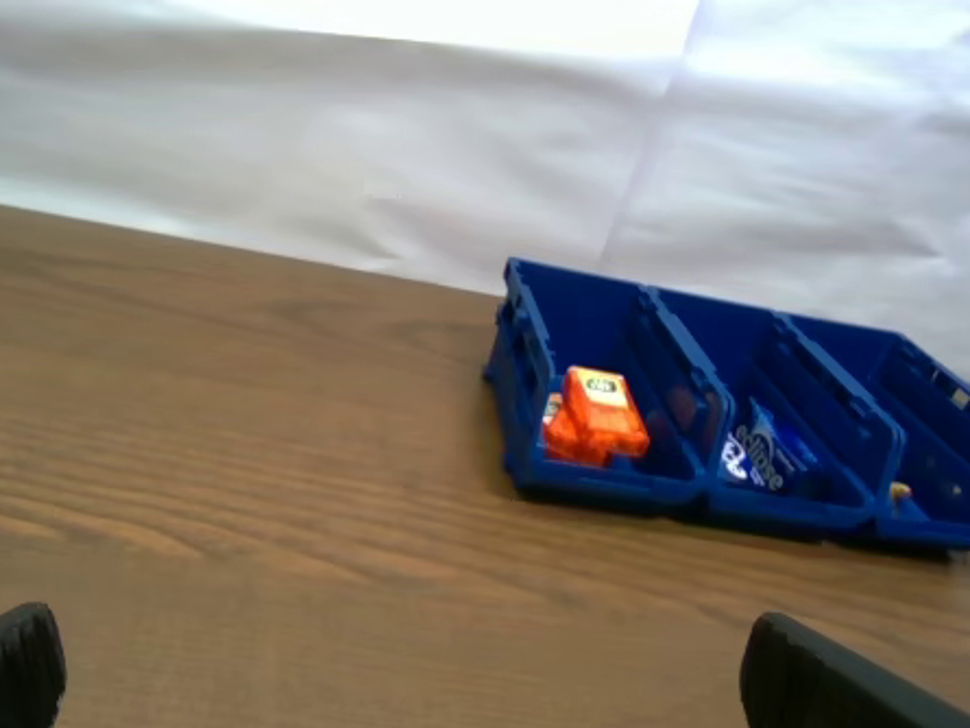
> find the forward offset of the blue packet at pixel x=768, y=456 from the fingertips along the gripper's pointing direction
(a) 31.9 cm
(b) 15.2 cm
a
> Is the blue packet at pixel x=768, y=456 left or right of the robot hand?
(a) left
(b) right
b
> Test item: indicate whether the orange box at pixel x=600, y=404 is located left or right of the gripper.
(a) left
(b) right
b
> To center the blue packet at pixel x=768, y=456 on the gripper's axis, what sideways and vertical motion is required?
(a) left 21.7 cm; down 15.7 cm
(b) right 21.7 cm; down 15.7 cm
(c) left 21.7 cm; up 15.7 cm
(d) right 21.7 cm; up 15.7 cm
b
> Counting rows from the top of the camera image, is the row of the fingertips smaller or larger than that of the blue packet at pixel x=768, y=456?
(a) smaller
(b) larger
b
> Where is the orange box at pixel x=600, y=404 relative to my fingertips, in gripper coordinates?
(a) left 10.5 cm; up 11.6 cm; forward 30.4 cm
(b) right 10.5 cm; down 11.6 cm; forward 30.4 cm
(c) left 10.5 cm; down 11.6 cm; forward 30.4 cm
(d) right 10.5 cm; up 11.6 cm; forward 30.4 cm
b
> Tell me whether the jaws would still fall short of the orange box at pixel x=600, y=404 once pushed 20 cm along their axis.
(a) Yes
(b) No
a
